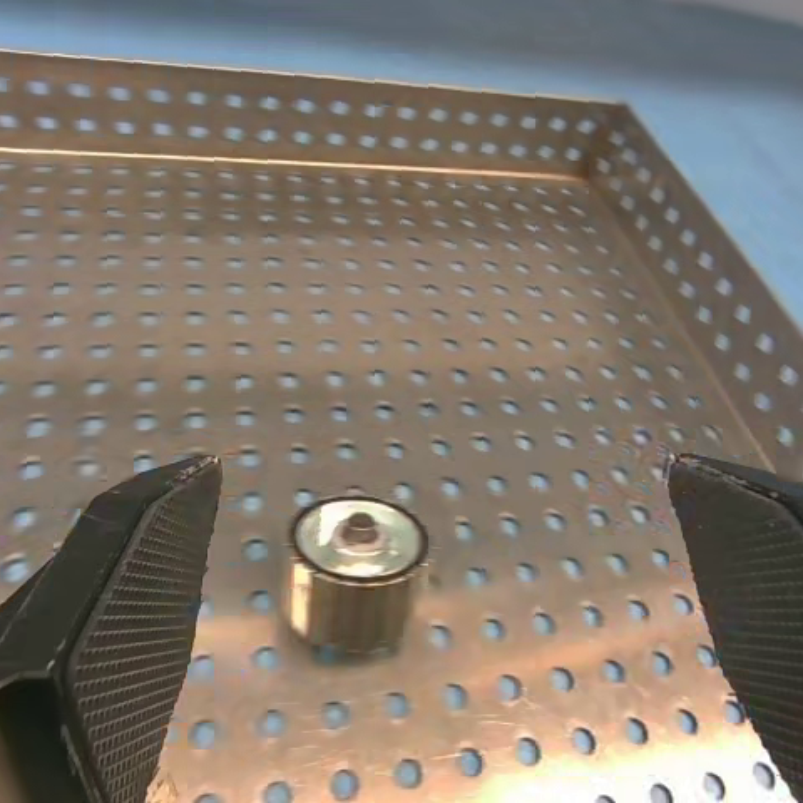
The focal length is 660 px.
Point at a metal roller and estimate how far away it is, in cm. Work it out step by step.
Location: (358, 551)
Edges: (336, 648), (368, 499)
Apparent size = √((368 - 336)² + (648 - 499)²) = 152 px
Actual size ≈ 3.9 cm
Distance from the camera = focal length × actual size / apparent size = 660 × 3.9 / 152 = 16.9 cm
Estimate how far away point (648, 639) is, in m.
0.19
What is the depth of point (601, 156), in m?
0.34
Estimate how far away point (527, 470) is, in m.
0.22
